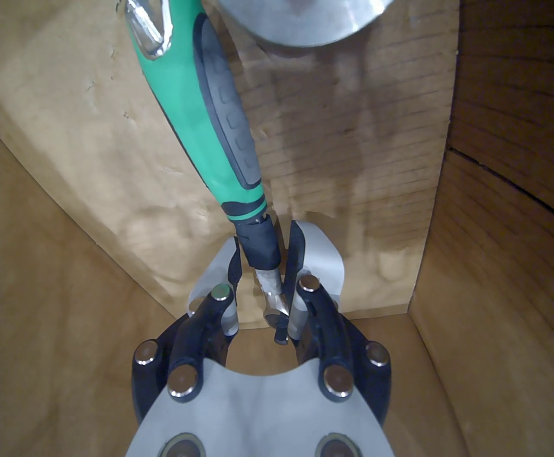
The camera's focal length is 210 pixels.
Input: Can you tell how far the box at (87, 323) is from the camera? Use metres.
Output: The depth is 0.129 m.
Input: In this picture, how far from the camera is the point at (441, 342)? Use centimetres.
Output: Looks like 13.5 cm.
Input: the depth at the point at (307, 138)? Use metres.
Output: The camera is 0.098 m from the point at (307, 138).
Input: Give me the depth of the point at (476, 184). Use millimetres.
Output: 84 mm or so.
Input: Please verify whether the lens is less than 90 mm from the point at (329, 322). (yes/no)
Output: Yes
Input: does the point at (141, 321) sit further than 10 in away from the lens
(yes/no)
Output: No
